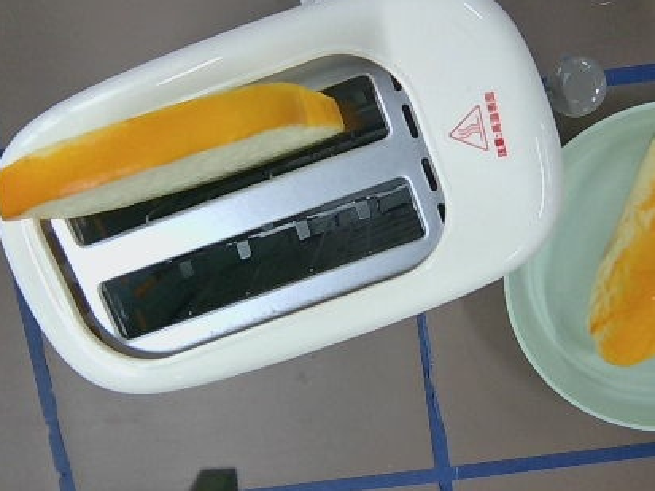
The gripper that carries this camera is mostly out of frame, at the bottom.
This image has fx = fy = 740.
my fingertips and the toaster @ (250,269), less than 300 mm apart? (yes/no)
Yes

